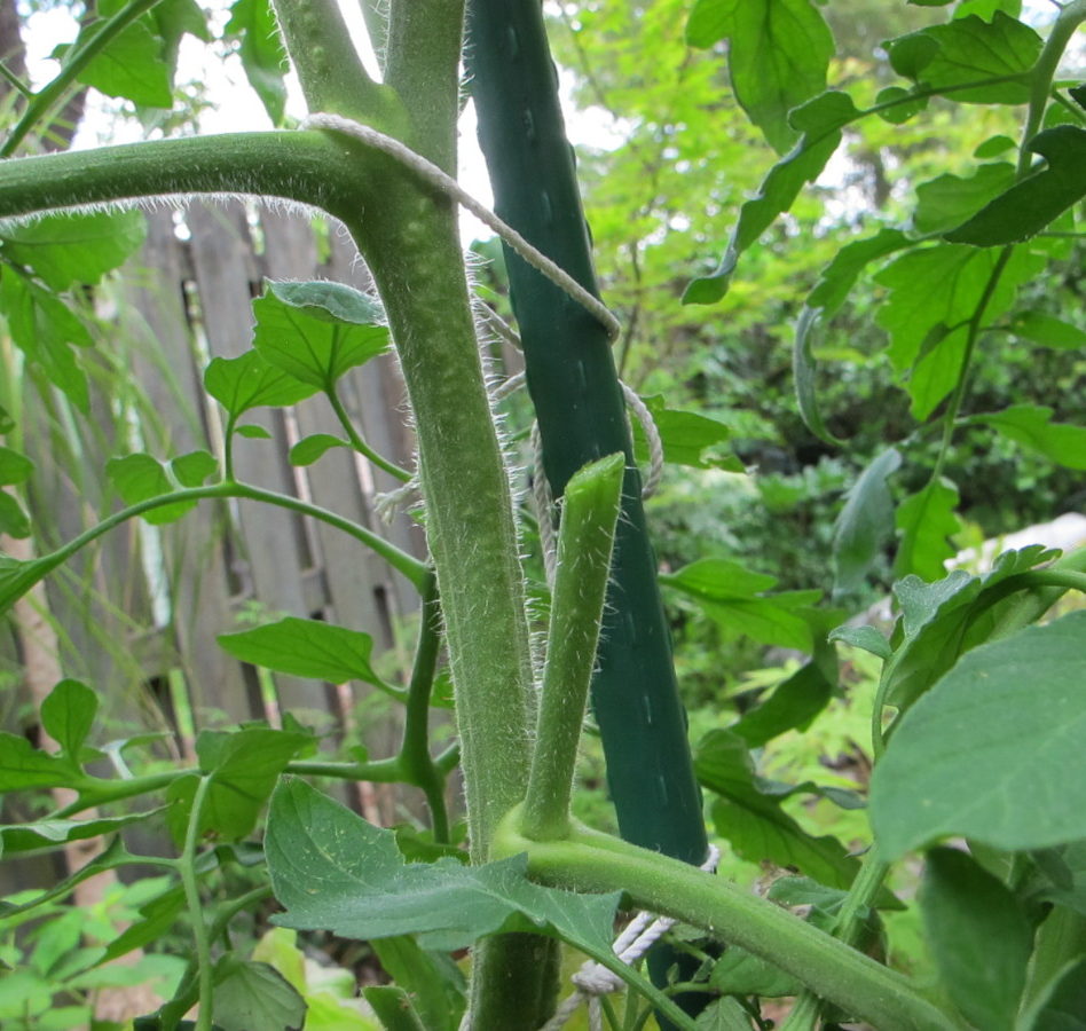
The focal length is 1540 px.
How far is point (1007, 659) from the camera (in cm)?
22.2
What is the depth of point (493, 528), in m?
0.31
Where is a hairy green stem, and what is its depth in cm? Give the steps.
Location: (573, 639)
Endpoints: (542, 839), (600, 461)
Span in the image = √((600 - 542)² + (839 - 461)²) = 382 px
Actual span ≈ 6.9 cm
Distance = focal length × actual span / span in the image = 1540 × 6.9 / 382 = 27.8 cm
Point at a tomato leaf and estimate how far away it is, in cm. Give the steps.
Location: (409, 888)
Endpoints: (265, 847), (608, 936)
Span in the image = √((608 - 265)² + (936 - 847)²) = 354 px
Actual span ≈ 5.9 cm
Distance = focal length × actual span / span in the image = 1540 × 5.9 / 354 = 25.7 cm
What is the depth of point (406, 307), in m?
0.31
